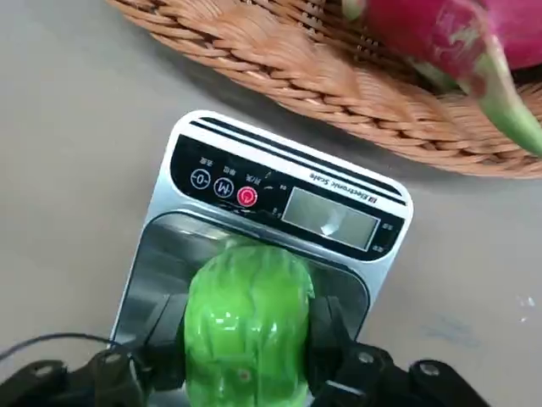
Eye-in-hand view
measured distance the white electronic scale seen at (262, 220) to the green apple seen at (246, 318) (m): 0.09
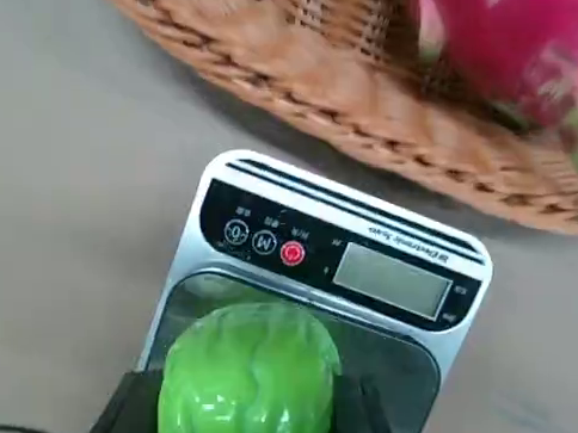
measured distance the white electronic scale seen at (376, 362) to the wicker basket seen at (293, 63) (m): 0.14
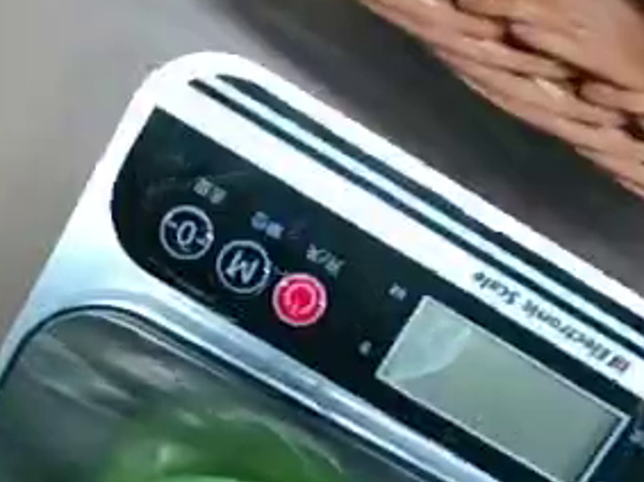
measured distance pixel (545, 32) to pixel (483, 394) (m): 0.08
